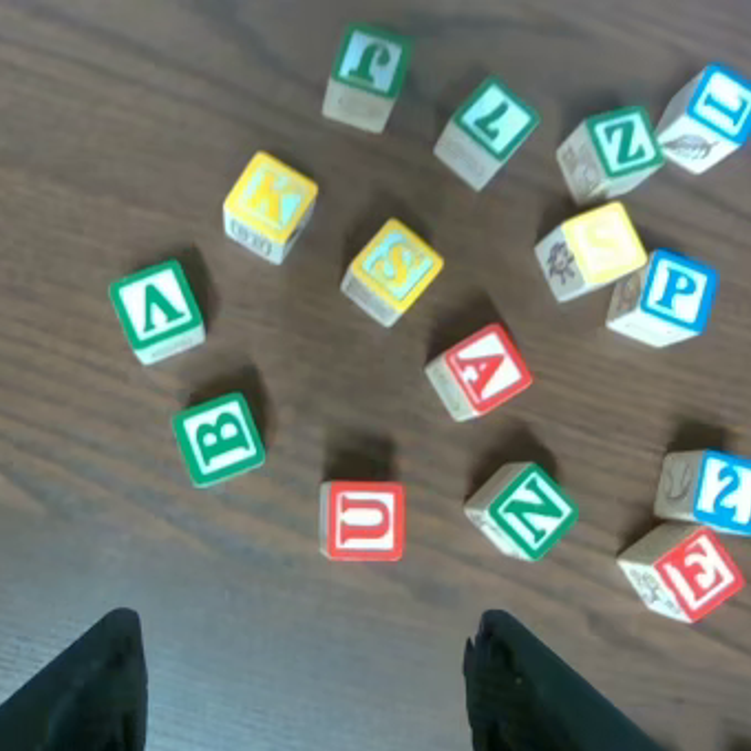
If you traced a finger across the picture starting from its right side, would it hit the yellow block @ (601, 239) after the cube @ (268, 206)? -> no
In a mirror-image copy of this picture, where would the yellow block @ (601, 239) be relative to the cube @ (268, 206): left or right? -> left
